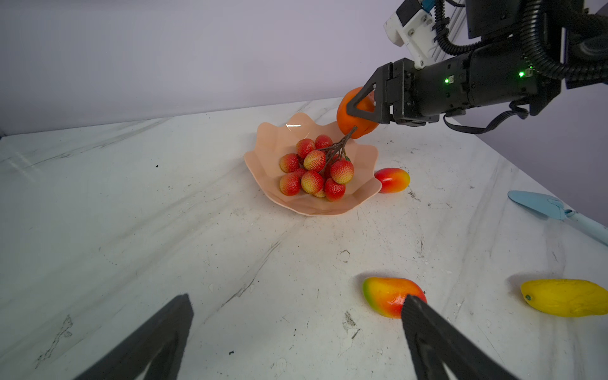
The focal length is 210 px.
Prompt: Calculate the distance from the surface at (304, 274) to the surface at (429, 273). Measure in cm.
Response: About 20.4 centimetres, straight-line.

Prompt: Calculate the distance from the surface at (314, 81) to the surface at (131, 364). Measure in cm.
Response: About 68.5 centimetres, straight-line.

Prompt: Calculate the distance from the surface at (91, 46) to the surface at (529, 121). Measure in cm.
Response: About 103.5 centimetres, straight-line.

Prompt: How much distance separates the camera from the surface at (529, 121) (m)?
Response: About 0.569 metres.

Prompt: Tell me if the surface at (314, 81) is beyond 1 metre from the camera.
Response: No.

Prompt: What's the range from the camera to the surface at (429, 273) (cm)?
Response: Approximately 34.6 centimetres.

